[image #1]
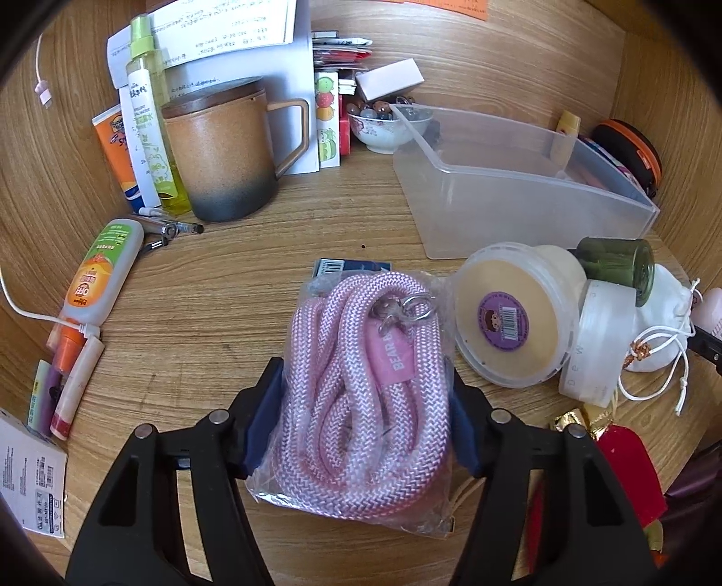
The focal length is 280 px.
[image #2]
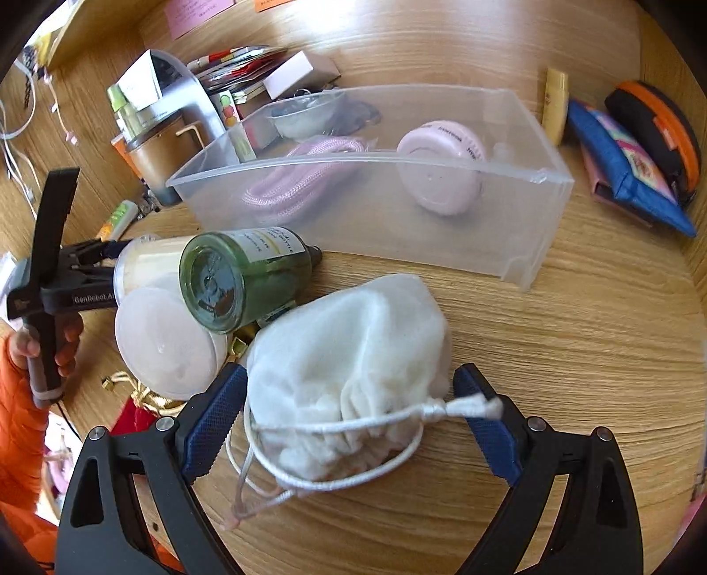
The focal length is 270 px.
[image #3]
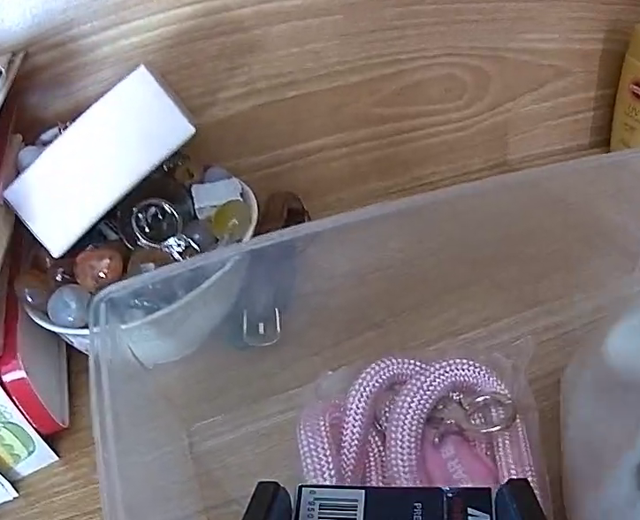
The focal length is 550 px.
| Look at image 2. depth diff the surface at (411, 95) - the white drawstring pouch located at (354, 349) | 105 millimeters |
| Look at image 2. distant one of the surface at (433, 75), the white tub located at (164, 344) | The surface at (433, 75) |
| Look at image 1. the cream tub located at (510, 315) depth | 102 millimeters |
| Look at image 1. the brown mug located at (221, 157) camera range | 153 millimeters |
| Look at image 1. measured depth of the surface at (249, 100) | 138 millimeters |
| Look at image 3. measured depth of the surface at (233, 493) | 166 millimeters |
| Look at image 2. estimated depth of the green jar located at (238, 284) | 86 millimeters |
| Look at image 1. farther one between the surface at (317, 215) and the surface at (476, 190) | The surface at (317, 215) |
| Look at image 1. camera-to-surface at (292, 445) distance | 80 millimeters |
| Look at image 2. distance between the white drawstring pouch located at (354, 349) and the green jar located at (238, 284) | 45 millimeters |
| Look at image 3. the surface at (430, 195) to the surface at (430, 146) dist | 140 millimeters |
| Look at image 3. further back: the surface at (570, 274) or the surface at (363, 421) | The surface at (570, 274) |
